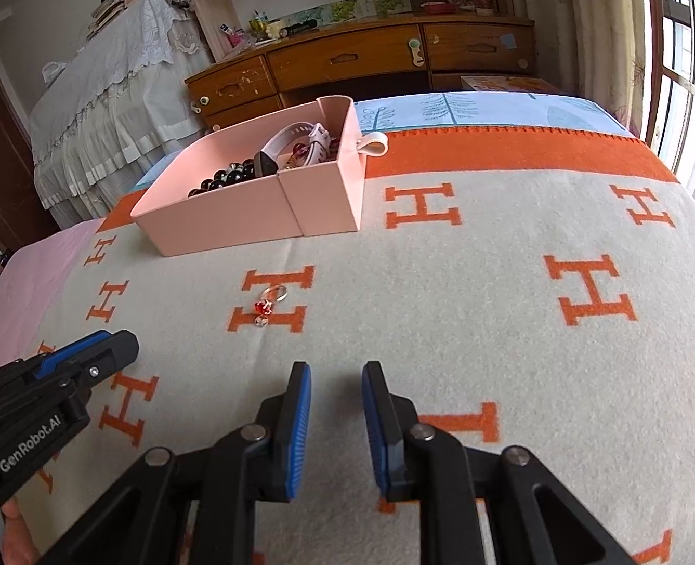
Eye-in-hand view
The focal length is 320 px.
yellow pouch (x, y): Yellow pouch not found
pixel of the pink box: (231, 222)
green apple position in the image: Not found
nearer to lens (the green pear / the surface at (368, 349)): Not visible
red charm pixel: (266, 305)
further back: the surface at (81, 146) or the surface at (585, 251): surface at (81, 146)
